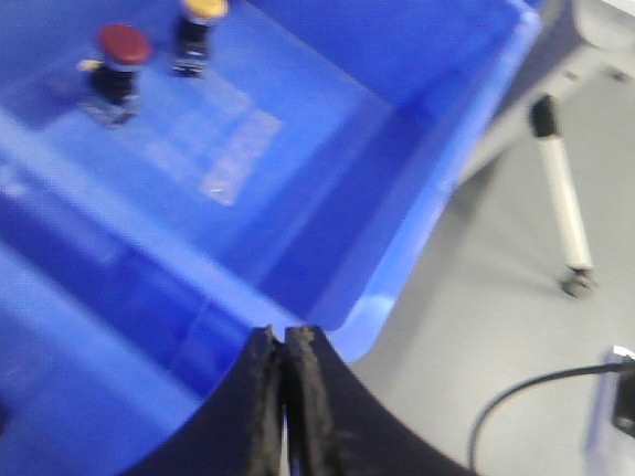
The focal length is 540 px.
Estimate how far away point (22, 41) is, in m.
0.411
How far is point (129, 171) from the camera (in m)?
0.441
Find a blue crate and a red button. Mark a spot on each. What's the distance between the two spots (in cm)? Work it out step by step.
Blue crate: at (108, 264), depth ~ 24.1 cm
Red button: at (123, 43), depth ~ 40.4 cm
Offset across the image ~ 16.2 cm
Depth offset = 40.4 - 24.1 = 16.3 cm
Straight-line distance = sqrt(offset across the image**2 + depth offset**2) = sqrt(16.2**2 + 16.3**2) = 23.0 cm
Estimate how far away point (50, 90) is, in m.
0.451
